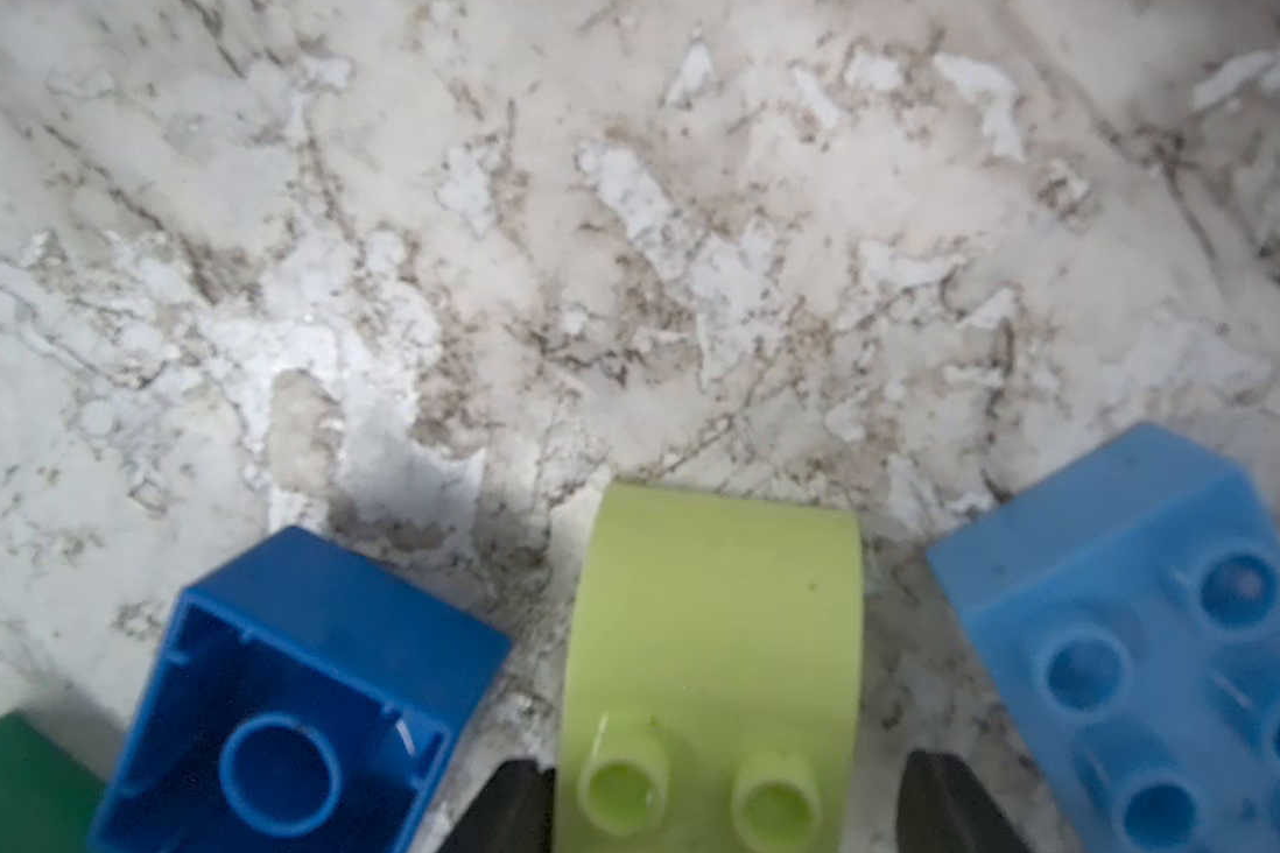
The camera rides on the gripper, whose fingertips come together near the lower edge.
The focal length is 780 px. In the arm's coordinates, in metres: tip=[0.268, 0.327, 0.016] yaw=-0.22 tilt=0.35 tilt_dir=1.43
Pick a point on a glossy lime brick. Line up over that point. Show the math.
Glossy lime brick: at (721, 590)
Spot straight below the gripper: (712, 811)
Gap right in the picture ≈ 0.001 m
Gap up in the picture ≈ 0.029 m
Picture right, in the arm's axes = (cos(yaw), sin(yaw)) = (cos(-0.22), sin(-0.22)) = (0.976, -0.218)
Picture up, in the arm's axes = (-sin(yaw), cos(yaw)) = (0.218, 0.976)
Move = gap right × picture right + gap up × picture up = 0.001 × (0.976, -0.218) + 0.029 × (0.218, 0.976) = (0.007, 0.028) m
Goal = tip + move = (0.268, 0.327) + (0.007, 0.028) = (0.275, 0.355) m
Distance to move = √(0.007² + 0.028²) = 0.029 m
Already lined up (within 0.02 m)? 0.029 ≥ 0.02, so no
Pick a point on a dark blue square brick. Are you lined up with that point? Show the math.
Dark blue square brick: at (317, 682)
Spot straight below the gripper: (712, 811)
Gap right in the picture ≈ -0.045 m
Gap up in the picture ≈ 0.018 m
Picture right, in the arm's axes = (cos(yaw), sin(yaw)) = (cos(-0.22), sin(-0.22)) = (0.976, -0.218)
Picture up, in the arm's axes = (-sin(yaw), cos(yaw)) = (0.218, 0.976)
Move = gap right × picture right + gap up × picture up = -0.045 × (0.976, -0.218) + 0.018 × (0.218, 0.976) = (-0.040, 0.027) m
Goal = tip + move = (0.268, 0.327) + (-0.040, 0.027) = (0.228, 0.354) m
Distance to move = √((-0.040)² + 0.027²) = 0.048 m
Lined up (within 0.02 m)? 0.048 ≥ 0.02, so no
